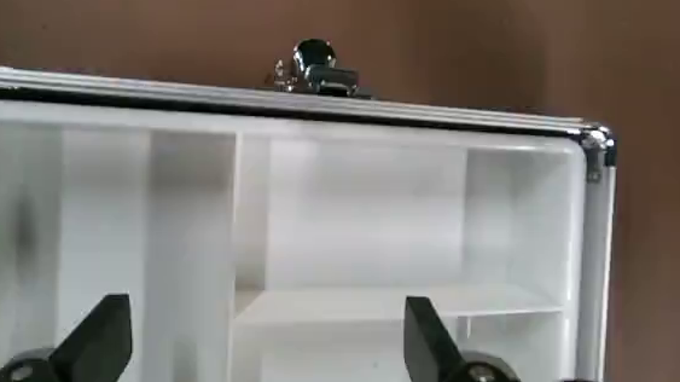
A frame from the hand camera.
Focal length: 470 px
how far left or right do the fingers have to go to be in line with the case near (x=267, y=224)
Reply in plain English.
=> Lining my fingers up with the case near (x=267, y=224) takes a sideways move of 4 mm left.
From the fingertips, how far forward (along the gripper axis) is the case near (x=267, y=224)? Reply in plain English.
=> Looking down the gripper's axis, the fingertips are behind the case near (x=267, y=224) by 44 mm.
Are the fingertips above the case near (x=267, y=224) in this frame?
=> No.
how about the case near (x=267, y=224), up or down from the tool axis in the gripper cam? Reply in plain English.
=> To point right at the case near (x=267, y=224), the image-frame shift for the gripper is up.
